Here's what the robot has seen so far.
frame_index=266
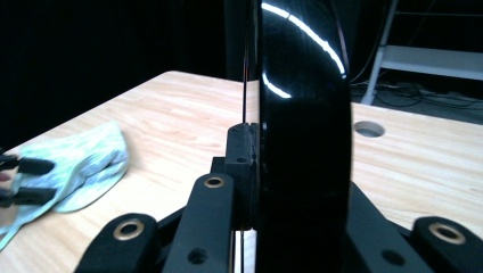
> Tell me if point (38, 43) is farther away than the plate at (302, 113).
Yes.
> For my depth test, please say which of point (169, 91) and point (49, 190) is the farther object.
Point (169, 91).
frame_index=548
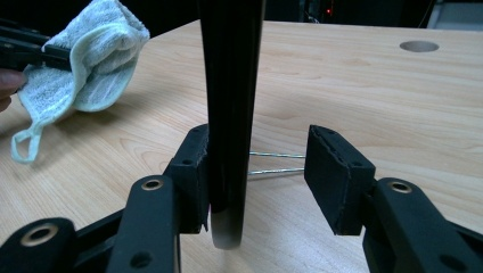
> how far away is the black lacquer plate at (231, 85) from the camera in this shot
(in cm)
Approx. 6.6 cm.
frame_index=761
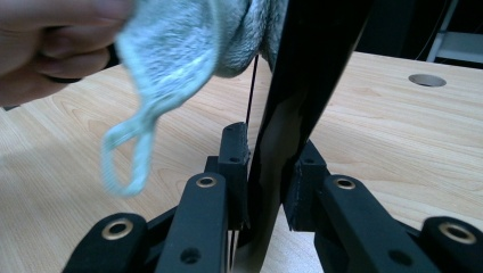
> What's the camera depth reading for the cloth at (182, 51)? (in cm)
Approx. 11.4 cm.
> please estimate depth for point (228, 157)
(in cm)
Approx. 8.2 cm.
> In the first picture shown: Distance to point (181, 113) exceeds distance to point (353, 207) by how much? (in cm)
Approx. 44.4 cm.
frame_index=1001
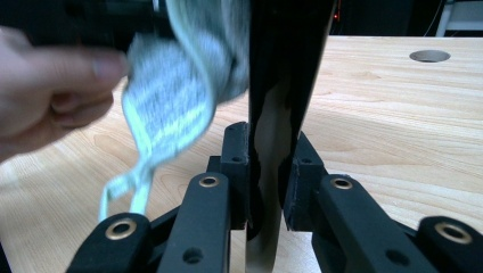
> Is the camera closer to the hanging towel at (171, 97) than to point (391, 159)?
Yes.
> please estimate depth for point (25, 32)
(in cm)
Approx. 12.7 cm.
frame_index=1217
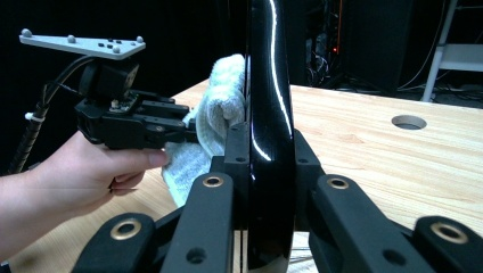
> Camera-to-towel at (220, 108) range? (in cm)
Approx. 20.3 cm.
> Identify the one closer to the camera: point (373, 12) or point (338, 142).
Point (338, 142).
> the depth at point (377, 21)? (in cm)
Approx. 147.4 cm.
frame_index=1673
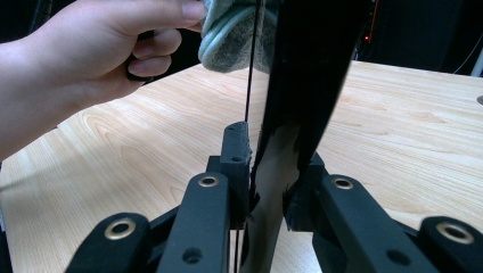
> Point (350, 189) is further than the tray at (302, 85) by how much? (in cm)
Approx. 2.2 cm.
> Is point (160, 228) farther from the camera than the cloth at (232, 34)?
No.
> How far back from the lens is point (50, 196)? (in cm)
Approx. 27.5 cm.
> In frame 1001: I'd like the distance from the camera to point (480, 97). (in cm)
Approx. 27.1 cm.
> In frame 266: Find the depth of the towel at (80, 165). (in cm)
Approx. 33.7 cm.
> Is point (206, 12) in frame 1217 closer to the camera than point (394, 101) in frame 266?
Yes.
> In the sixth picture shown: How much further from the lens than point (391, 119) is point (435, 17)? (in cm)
Approx. 94.2 cm.
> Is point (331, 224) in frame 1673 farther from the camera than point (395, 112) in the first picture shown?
No.
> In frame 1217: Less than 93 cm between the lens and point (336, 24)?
No.
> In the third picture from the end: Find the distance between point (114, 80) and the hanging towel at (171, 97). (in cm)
Approx. 4.0 cm.
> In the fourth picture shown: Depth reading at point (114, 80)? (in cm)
Approx. 14.2 cm.
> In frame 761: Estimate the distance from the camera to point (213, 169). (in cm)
Approx. 8.9 cm.
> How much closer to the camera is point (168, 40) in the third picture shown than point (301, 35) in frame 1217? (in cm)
135.1 cm.
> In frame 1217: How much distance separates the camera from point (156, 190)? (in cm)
Approx. 37.0 cm.
